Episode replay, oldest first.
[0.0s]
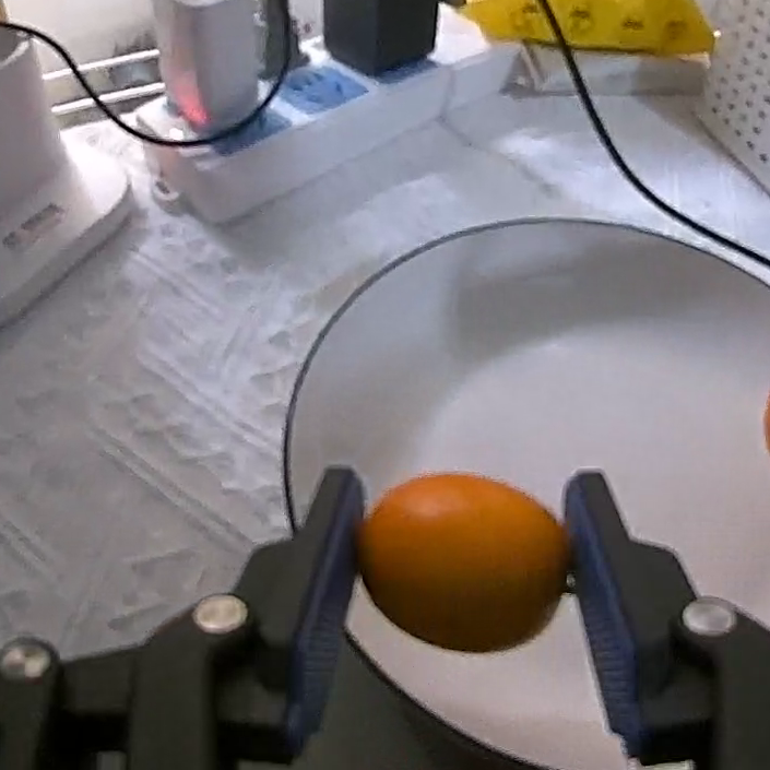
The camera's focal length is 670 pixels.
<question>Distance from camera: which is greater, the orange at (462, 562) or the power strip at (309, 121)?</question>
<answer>The power strip.</answer>
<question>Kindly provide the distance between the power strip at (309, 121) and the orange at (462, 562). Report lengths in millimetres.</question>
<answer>208 millimetres.</answer>
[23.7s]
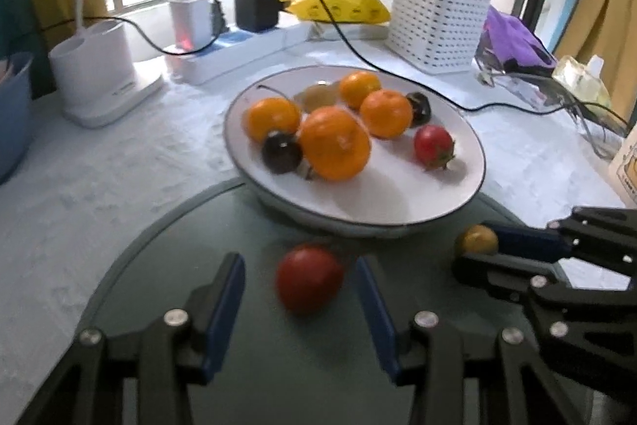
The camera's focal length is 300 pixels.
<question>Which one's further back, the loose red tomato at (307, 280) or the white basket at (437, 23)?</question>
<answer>The white basket.</answer>
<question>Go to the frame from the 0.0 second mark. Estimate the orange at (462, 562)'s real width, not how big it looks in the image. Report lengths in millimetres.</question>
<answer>35 millimetres.</answer>
